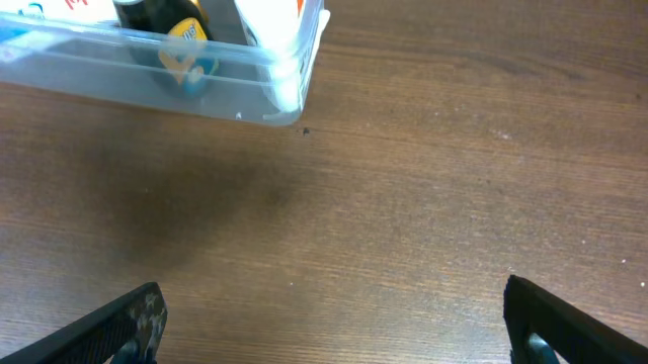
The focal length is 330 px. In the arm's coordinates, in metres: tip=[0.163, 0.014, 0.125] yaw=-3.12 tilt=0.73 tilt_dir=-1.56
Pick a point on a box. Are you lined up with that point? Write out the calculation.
Box: pixel (66, 57)
Going straight down, the gripper lands at: (320, 290)
Gap right in the image ~ -0.176 m
Gap up in the image ~ 0.152 m
Image right, in the arm's axes = (cos(yaw), sin(yaw)) = (cos(-3.12), sin(-3.12)) = (-1.000, -0.022)
Image up, in the arm's axes = (-sin(yaw), cos(yaw)) = (0.022, -1.000)
Move = gap right * image right + gap up * image up = -0.176 * (-1.000, -0.022) + 0.152 * (0.022, -1.000) = (0.179, -0.148) m
Target = tip + move = (0.163, 0.014) + (0.179, -0.148) = (0.342, -0.134) m
Distance to move = sqrt(0.179**2 + (-0.148)**2) = 0.232 m
Lined up (within 0.02 m)? 0.232 >= 0.02, so no
